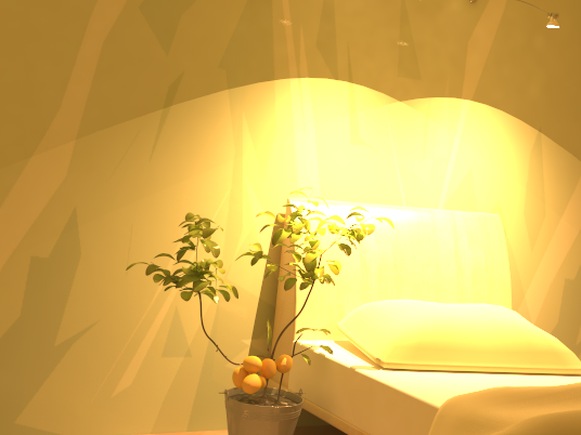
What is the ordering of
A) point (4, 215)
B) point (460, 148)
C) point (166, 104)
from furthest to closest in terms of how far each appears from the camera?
point (460, 148), point (166, 104), point (4, 215)

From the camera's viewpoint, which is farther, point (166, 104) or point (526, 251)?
point (526, 251)

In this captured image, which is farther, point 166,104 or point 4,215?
point 166,104

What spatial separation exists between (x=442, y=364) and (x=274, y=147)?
1037mm

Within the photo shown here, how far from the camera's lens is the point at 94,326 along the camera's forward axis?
11.1ft

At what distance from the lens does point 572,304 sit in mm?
4413

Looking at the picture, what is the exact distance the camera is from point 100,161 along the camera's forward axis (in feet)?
10.9

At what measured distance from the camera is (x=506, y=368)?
3.26 m

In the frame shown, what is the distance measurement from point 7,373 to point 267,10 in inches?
62.3

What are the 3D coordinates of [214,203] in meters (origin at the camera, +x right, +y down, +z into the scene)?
(-0.28, -0.05, 3.55)

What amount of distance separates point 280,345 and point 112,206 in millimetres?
815

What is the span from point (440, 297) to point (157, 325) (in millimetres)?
1127

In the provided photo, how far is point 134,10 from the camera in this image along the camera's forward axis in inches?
131

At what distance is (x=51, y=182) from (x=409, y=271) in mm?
1411

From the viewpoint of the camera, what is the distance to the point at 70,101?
327 cm

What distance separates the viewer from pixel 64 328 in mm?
3340

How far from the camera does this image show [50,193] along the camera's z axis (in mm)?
3269

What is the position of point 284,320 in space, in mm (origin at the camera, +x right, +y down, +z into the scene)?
(-21, 382, 3591)

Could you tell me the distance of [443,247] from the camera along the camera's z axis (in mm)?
3887

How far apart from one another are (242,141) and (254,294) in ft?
1.92

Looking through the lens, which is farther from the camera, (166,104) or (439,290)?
(439,290)

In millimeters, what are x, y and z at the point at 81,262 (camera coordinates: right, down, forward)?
(-718, 153, 3344)

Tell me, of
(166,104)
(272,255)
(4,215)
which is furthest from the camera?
(272,255)
